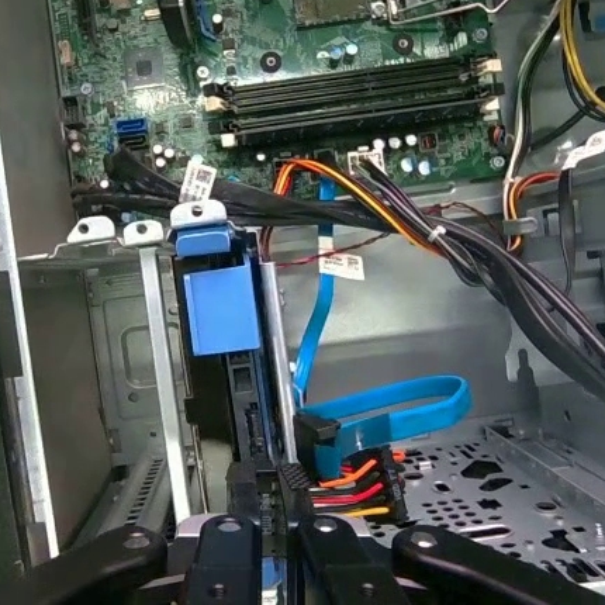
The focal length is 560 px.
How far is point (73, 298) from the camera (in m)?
0.300
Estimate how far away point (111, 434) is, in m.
0.328
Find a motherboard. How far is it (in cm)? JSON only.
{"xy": [242, 49], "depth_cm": 31.5}
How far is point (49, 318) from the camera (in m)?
0.254
